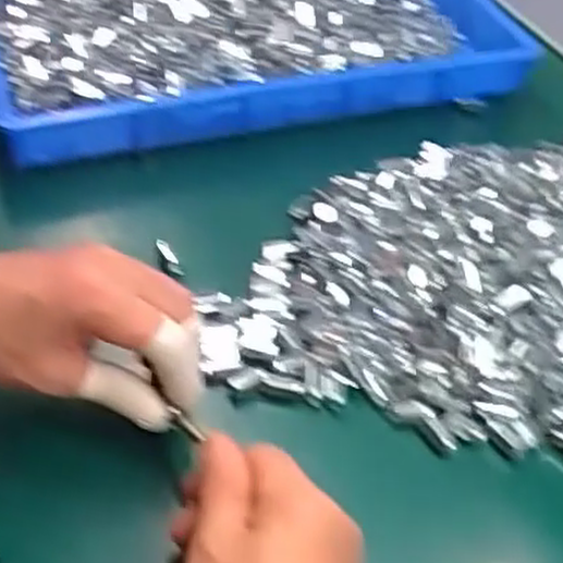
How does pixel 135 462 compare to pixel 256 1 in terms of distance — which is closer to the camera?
pixel 135 462

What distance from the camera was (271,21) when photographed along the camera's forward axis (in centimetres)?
69.4

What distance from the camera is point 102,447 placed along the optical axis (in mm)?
454

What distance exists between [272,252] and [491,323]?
5.70 inches

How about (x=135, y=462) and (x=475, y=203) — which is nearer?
(x=135, y=462)

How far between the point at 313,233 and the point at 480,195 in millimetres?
110

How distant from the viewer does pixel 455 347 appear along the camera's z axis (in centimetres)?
48.2

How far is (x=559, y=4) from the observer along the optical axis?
1185 millimetres

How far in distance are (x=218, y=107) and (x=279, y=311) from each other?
0.602 feet

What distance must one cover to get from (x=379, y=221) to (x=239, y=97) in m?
0.152

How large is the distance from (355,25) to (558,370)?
0.372 meters

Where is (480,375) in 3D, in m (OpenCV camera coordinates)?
(0.112, 0.053, 0.476)

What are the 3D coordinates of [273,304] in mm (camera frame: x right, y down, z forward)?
(-4, 14, 516)

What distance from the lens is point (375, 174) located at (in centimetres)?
59.3

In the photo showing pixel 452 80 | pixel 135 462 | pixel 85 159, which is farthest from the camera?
pixel 452 80

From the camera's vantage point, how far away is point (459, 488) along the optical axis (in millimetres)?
460

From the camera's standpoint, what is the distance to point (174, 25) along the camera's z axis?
676 millimetres

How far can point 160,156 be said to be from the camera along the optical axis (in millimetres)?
613

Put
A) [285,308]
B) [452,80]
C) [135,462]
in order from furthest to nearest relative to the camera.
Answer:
1. [452,80]
2. [285,308]
3. [135,462]

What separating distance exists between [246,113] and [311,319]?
0.205 metres

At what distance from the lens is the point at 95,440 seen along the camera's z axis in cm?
45.6

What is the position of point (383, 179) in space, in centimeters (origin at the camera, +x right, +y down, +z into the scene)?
(7.0, -7.0, 58.6)

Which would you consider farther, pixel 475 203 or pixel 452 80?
pixel 452 80
